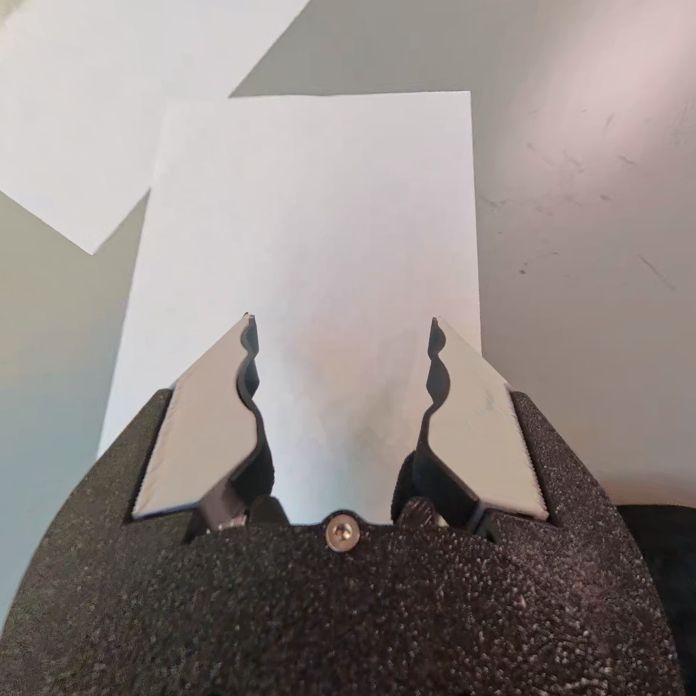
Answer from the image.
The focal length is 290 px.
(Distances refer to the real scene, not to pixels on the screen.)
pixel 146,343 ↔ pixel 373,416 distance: 14.6 centimetres.
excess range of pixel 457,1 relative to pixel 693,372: 5.8 centimetres.
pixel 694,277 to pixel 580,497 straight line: 19.5 centimetres.
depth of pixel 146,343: 18.0 centimetres.
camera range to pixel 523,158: 18.8 centimetres.
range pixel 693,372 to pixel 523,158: 15.6 centimetres.
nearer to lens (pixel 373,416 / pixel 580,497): Pixel 580,497.
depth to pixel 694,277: 16.7 centimetres.
